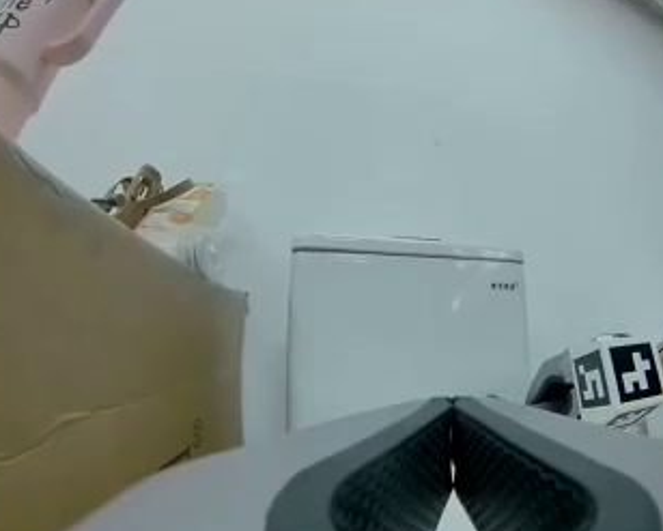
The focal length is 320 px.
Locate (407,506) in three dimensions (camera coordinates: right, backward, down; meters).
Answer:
(0.017, -0.083, 0.072)

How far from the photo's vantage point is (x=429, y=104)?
770 mm

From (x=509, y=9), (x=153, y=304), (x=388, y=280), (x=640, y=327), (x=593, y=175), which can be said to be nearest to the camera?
(x=153, y=304)

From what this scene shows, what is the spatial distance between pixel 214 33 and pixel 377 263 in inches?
31.86

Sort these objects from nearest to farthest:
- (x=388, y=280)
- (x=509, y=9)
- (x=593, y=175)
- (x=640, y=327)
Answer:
(x=388, y=280), (x=640, y=327), (x=593, y=175), (x=509, y=9)

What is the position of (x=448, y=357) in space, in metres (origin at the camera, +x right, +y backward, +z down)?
(0.154, -0.418, 0.131)

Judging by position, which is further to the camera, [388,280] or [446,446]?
[388,280]

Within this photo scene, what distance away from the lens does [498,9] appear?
890mm

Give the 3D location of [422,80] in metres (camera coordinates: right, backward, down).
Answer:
(0.221, -0.786, -0.509)

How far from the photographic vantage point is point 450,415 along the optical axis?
96mm

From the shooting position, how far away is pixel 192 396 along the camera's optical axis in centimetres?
38.3

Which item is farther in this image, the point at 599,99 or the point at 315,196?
the point at 599,99

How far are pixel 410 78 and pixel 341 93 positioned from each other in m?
0.201

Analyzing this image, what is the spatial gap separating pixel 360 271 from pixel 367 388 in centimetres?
15.3

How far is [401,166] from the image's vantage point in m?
0.721

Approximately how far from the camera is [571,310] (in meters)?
0.652

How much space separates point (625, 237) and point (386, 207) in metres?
0.753

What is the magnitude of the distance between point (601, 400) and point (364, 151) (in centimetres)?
66.9

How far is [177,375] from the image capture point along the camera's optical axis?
13.52 inches

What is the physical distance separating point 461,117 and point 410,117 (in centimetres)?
15.0

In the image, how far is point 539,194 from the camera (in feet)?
2.373

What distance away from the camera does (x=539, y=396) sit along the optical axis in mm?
336
